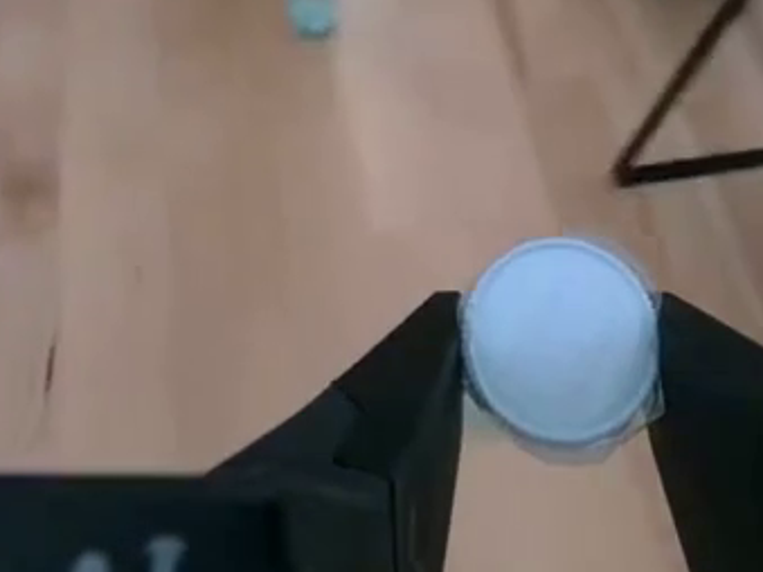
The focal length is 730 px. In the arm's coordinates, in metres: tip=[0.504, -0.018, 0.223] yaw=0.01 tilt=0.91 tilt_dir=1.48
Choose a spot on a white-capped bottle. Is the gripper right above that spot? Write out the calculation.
White-capped bottle: pixel (559, 341)
Where the gripper would land: (545, 326)
Offset right in the image ~ -0.002 m
Offset up in the image ~ -0.009 m
Image right, in the arm's axes = (cos(yaw), sin(yaw)) = (cos(0.01), sin(0.01)) = (1.000, 0.010)
Image up, in the arm's axes = (-sin(yaw), cos(yaw)) = (-0.010, 1.000)
Move = offset right * image right + offset up * image up = -0.002 * (1.000, 0.010) + (-0.009) * (-0.010, 1.000) = (-0.002, -0.009) m
Target = tip + move = (0.504, -0.018) + (-0.002, -0.009) = (0.502, -0.027) m
Length of the move = sqrt((-0.002)**2 + (-0.009)**2) = 0.009 m
Lined up (within 0.02 m)? 0.009 < 0.02, so yes
